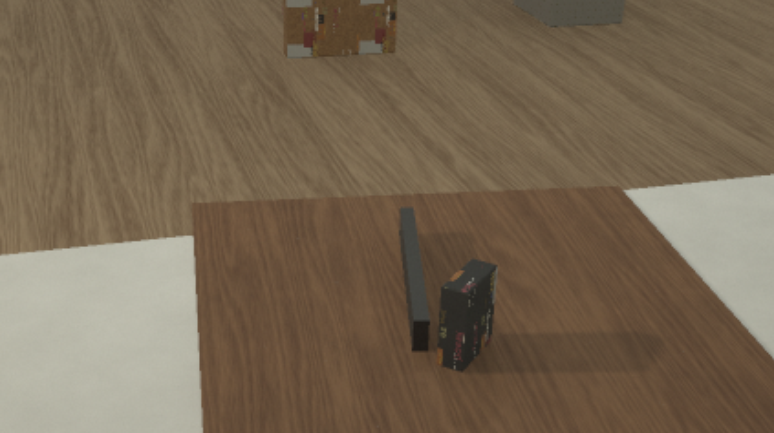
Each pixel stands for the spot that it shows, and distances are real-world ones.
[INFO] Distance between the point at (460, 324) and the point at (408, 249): 113 mm
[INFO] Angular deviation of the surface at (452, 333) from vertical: 0°
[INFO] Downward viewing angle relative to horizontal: 25°
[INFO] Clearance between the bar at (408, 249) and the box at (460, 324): 11 mm
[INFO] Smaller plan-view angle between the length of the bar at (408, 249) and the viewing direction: 3°
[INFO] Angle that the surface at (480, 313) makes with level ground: 90°
